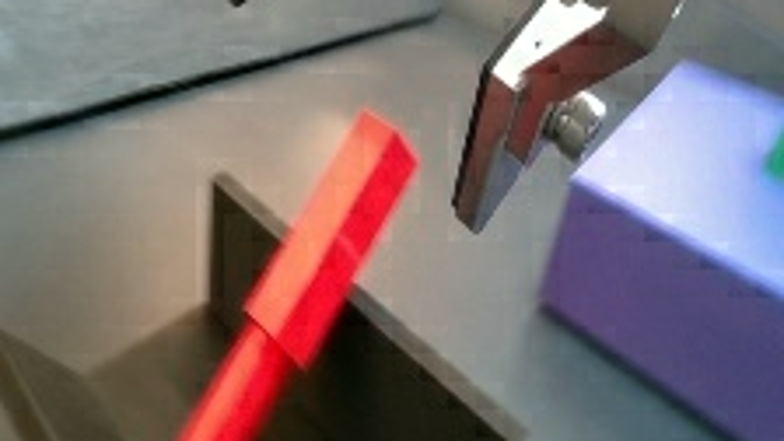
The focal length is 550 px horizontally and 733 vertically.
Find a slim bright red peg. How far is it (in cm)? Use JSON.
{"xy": [295, 306], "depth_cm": 14.3}
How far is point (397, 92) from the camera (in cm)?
42.0
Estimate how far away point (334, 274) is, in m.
0.148
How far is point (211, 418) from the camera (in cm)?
14.2
